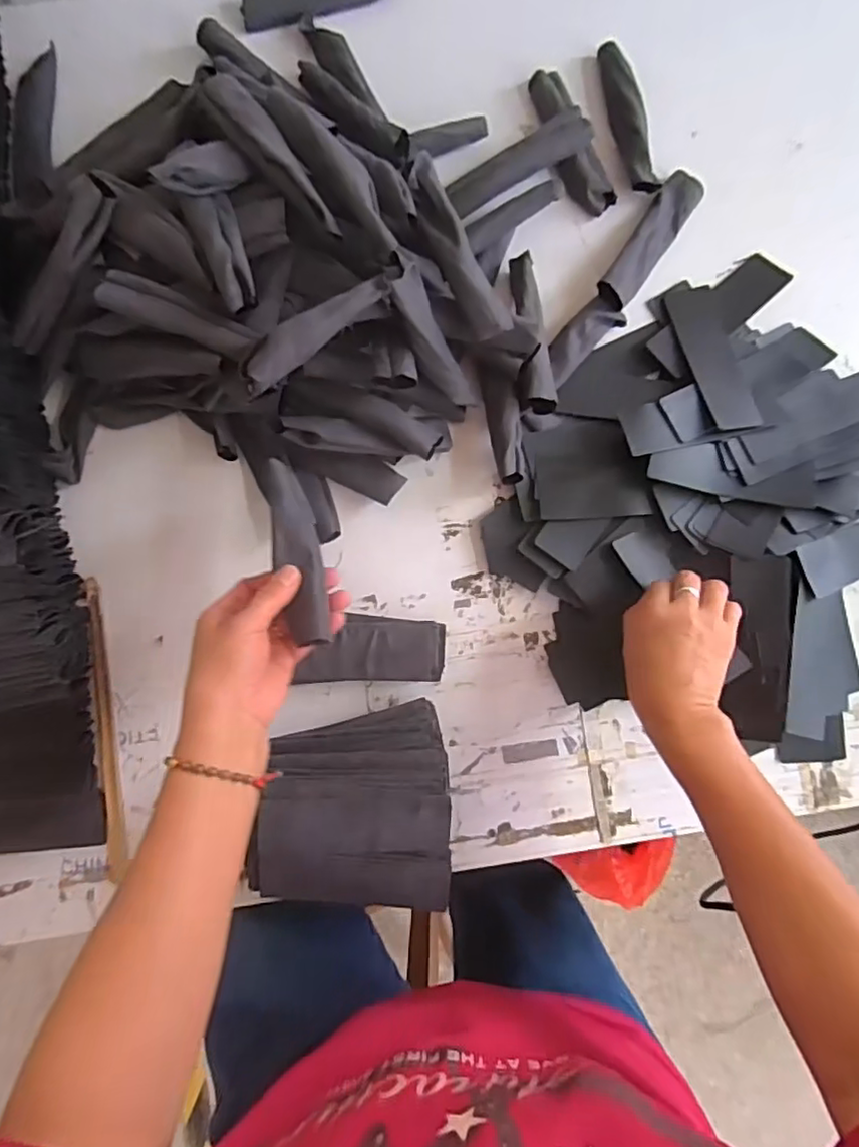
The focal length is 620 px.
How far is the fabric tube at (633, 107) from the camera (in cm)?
58.4
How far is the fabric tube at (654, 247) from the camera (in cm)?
57.7
